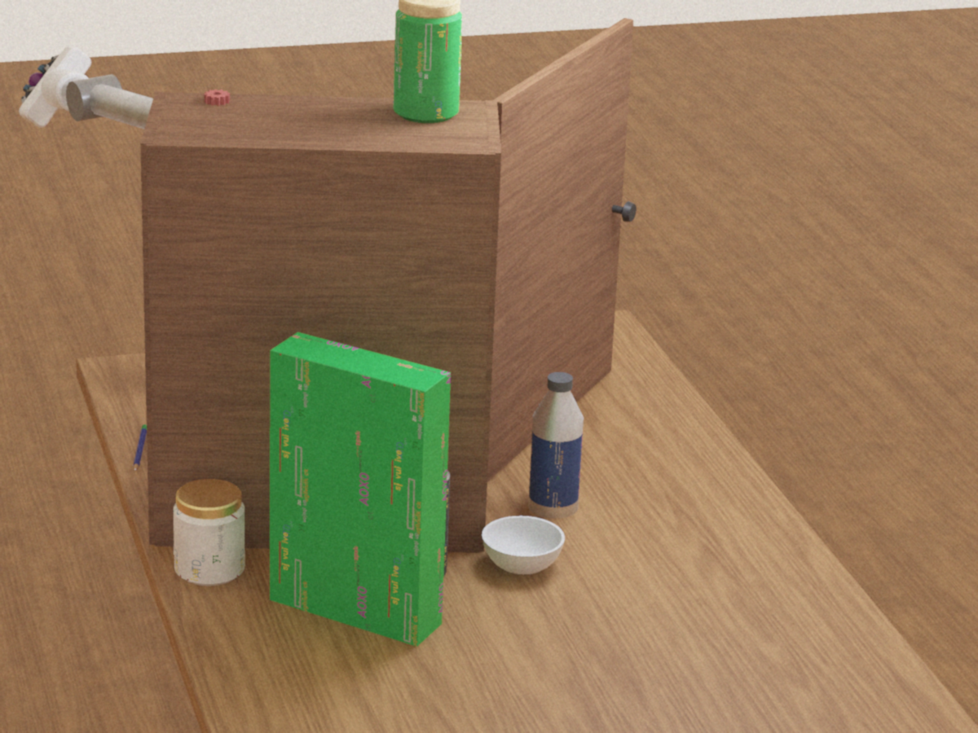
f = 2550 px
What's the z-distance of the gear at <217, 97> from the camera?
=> 2.90 m
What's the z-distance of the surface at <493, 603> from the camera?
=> 2.90 m
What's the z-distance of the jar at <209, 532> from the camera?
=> 2.88 m
